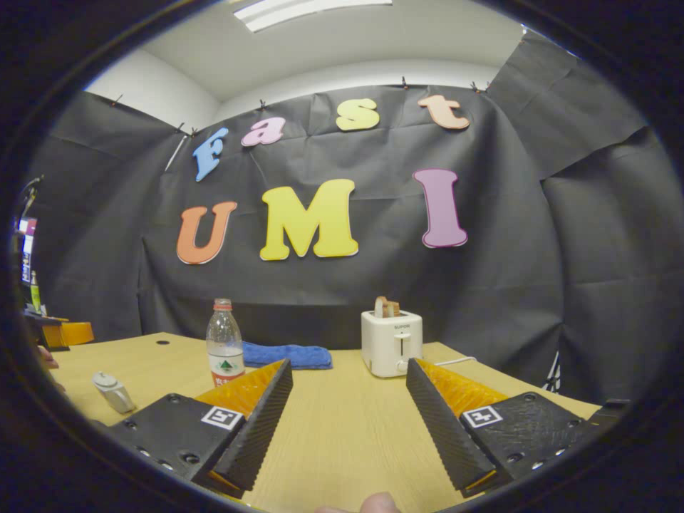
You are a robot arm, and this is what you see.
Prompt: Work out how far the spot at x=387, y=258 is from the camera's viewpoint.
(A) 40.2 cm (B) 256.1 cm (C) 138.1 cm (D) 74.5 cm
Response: D

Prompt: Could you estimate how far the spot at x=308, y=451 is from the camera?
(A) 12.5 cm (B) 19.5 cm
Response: B

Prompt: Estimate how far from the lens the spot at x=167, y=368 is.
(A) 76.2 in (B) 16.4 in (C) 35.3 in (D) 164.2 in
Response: B

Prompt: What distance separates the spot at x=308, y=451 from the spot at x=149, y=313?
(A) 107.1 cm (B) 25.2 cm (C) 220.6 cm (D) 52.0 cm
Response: A

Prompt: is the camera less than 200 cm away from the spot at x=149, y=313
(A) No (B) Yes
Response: B

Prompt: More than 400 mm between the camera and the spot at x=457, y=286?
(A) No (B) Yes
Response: B

